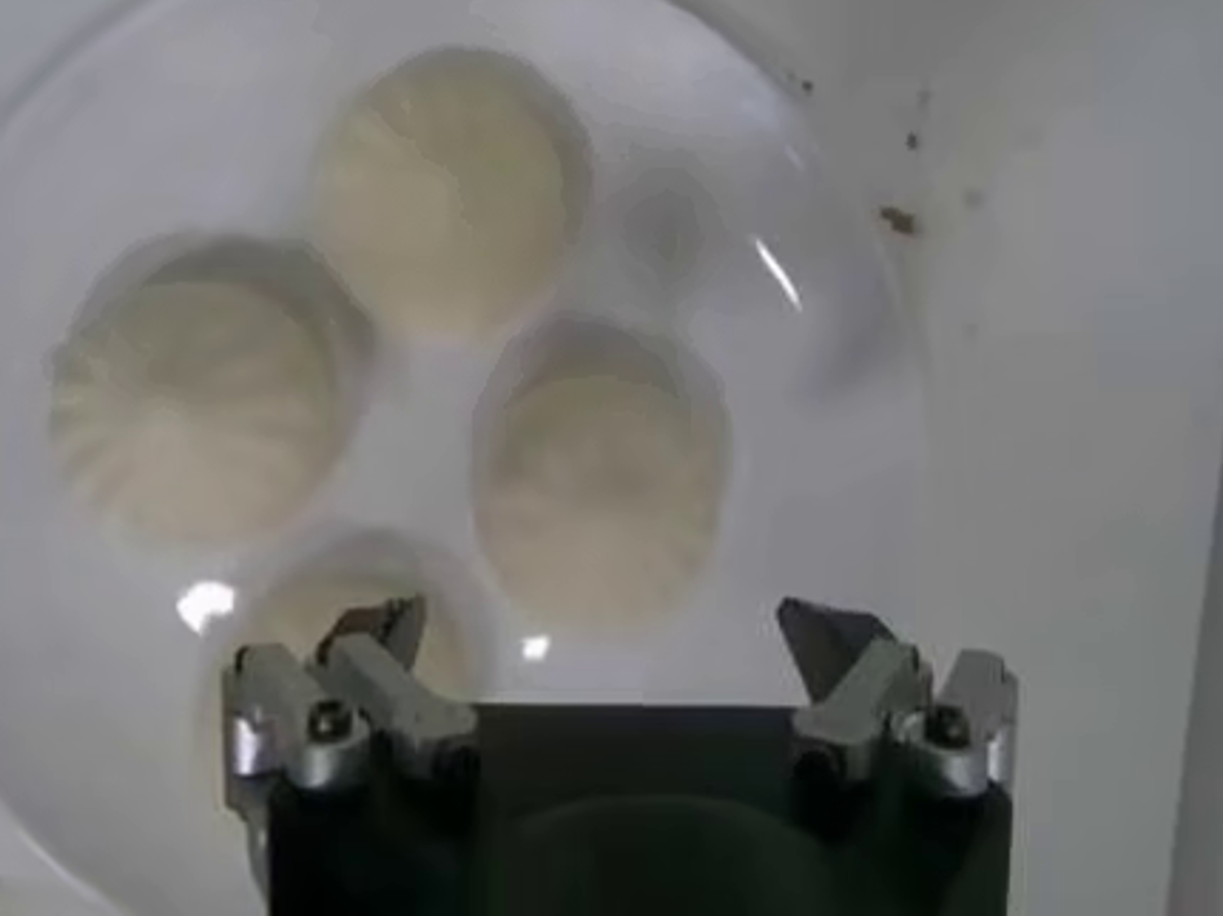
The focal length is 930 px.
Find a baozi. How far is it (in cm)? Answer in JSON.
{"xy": [450, 146], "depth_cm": 29.7}
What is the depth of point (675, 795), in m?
0.144
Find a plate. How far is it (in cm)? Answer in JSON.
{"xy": [12, 211], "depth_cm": 26.6}
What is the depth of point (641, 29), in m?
0.298
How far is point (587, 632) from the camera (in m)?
0.309
